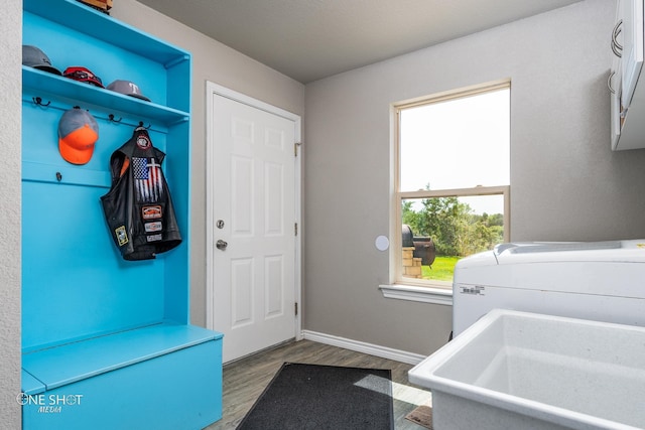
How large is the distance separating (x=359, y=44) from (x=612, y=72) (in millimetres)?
1576

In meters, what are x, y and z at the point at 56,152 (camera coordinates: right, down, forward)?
(-1.30, -0.30, 1.84)

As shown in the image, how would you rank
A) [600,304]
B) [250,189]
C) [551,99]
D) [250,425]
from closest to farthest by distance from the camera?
[600,304]
[250,425]
[551,99]
[250,189]

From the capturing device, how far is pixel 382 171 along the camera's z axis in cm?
306

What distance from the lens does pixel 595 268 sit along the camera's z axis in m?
1.34

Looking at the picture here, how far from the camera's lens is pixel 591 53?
222 cm

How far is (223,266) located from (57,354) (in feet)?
3.94

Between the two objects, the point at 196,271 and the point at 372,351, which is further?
the point at 372,351

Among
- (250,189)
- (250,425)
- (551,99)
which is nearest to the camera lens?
(250,425)

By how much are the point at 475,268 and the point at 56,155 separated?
2035 mm

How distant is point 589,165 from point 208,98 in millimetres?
2486

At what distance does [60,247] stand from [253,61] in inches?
77.9

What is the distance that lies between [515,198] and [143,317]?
7.95ft

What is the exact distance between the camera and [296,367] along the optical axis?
2762 mm

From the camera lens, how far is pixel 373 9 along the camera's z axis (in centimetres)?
233

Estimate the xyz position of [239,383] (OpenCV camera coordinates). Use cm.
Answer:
(-55, 111, 248)

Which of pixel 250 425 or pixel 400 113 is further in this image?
pixel 400 113

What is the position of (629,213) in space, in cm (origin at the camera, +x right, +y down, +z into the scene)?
(172, -1, 212)

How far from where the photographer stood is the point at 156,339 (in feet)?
6.20

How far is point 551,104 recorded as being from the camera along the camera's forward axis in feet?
7.71

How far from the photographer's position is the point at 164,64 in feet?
7.62

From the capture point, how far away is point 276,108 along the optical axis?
323cm
